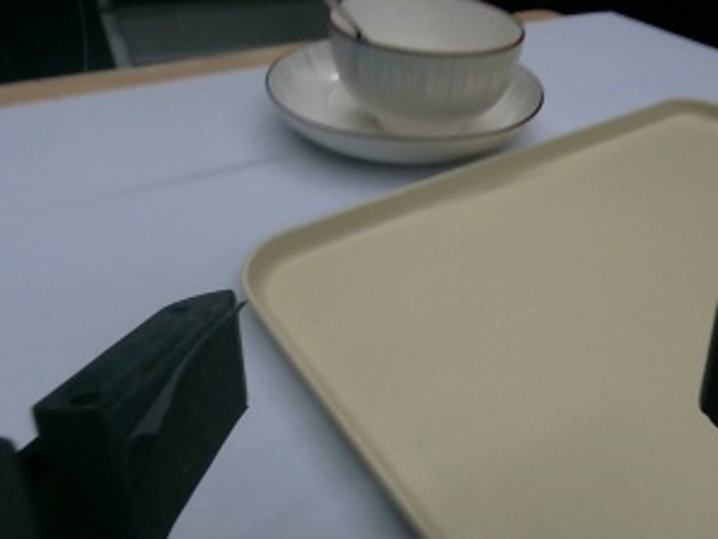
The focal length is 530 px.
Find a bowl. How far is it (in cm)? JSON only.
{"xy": [431, 76], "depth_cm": 27.5}
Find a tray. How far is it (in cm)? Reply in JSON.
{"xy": [484, 308], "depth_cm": 23.3}
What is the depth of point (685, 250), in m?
0.278
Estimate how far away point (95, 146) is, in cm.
31.7
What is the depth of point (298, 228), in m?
0.247
